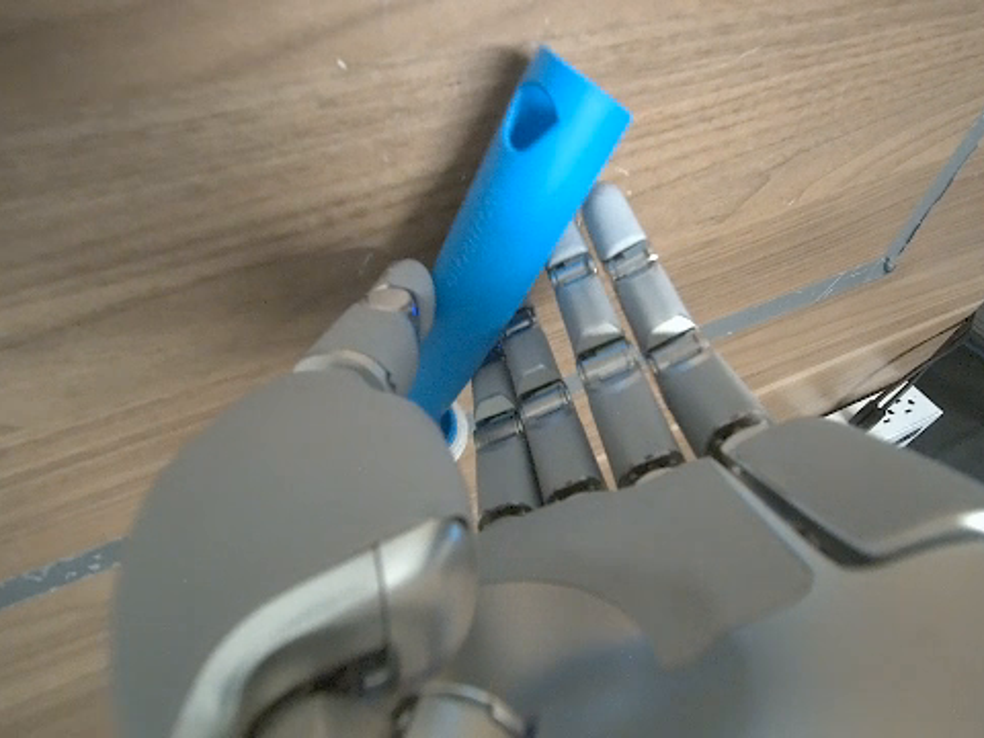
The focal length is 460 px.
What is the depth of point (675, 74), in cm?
14.0
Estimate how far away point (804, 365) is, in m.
0.31
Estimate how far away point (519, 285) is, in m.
0.12
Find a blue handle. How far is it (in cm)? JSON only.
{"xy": [513, 206], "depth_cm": 10.9}
